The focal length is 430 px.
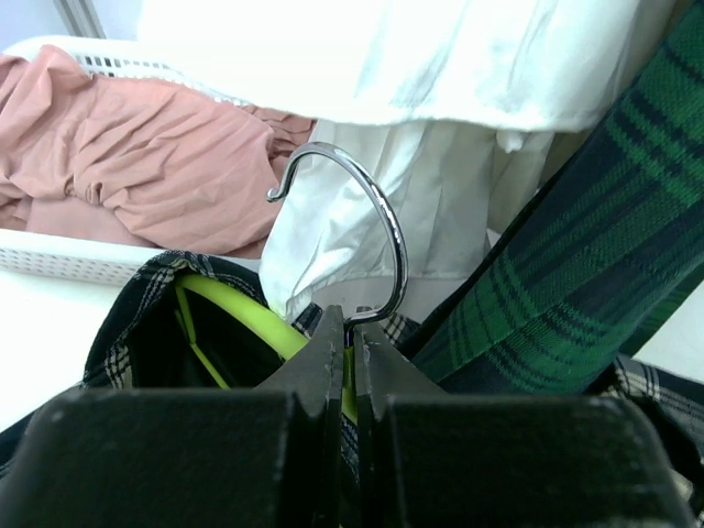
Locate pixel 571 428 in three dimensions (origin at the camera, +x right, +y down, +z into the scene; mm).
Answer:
(17, 13, 33)

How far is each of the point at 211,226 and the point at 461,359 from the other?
28.8 centimetres

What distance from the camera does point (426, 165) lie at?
0.183m

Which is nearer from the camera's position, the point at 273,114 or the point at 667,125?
the point at 667,125

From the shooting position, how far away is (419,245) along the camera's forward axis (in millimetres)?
211

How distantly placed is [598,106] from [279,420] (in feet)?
0.457

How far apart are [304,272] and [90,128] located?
1.137 feet

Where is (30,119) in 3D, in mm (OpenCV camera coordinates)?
(-307, -137, 404)

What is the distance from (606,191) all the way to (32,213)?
444mm

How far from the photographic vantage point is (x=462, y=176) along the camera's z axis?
19.1 centimetres

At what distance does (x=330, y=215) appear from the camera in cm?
16.4

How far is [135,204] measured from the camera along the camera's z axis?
1.205ft

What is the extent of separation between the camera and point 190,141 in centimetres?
41.5

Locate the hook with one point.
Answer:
(384,213)

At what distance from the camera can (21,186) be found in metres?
0.376

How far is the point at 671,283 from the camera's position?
0.123 meters

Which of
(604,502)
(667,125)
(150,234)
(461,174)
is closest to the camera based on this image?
(604,502)

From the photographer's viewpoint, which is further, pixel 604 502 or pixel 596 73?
pixel 596 73
